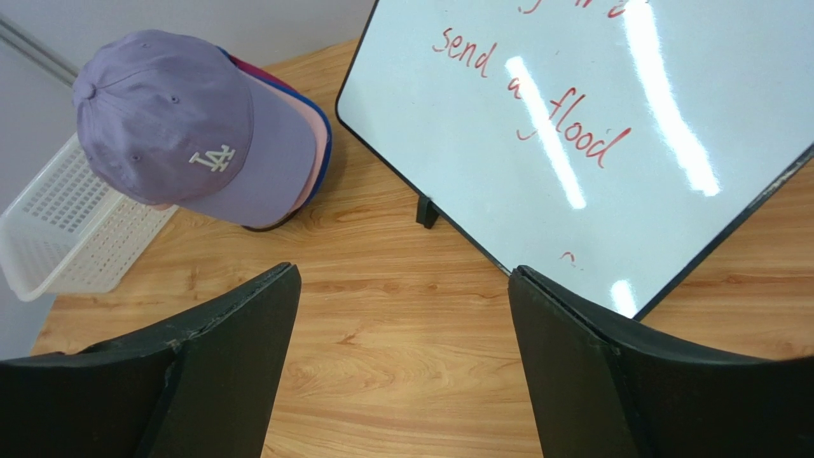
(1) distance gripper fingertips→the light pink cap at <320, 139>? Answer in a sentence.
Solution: It measures 35.3 centimetres.
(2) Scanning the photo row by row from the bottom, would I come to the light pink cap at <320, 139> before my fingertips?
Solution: No.
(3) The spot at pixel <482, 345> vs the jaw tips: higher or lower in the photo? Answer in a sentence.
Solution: In the photo, the spot at pixel <482, 345> appears lower than the jaw tips.
